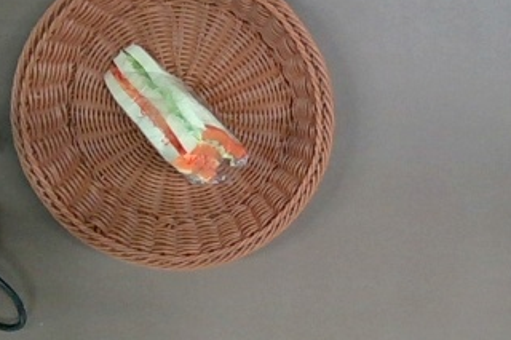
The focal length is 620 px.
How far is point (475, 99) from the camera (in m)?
0.645
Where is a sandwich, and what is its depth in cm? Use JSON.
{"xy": [176, 114], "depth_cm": 52.5}
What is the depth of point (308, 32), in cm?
62.0
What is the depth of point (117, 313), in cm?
66.3
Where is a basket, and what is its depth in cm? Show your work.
Location: (75, 138)
Edges: (10, 114), (334, 114)
Span in the image = 334 - 10 = 324 px
Actual span ≈ 30.2 cm
Depth = focal length · actual span / span in the image = 620 · 30.2 / 324 = 57.8 cm
